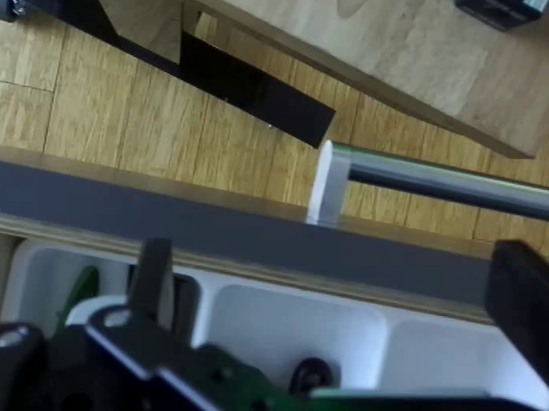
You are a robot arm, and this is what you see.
How far is the spot at <67, 385> from where the picture was taken?
a: 0.5 inches
b: 2.1 inches
c: 4.3 inches
d: 1.0 inches
c
Compare the depth of the spot at <3, 358> and the spot at <356, 326>. Which is farther?
a: the spot at <3, 358>
b: the spot at <356, 326>
b
Estimate depth: the spot at <71, 206>.
a: 3.7 inches
b: 8.0 inches
c: 17.4 inches
d: 1.7 inches
b
Of the spot at <286, 157> and the spot at <188, 282>, which is a longer way from the camera?
a: the spot at <188, 282>
b: the spot at <286, 157>
b
How far from the camera would you say the spot at <326, 107> is?
a: 143.2 inches
b: 24.4 inches
c: 44.0 inches
d: 79.4 inches
c
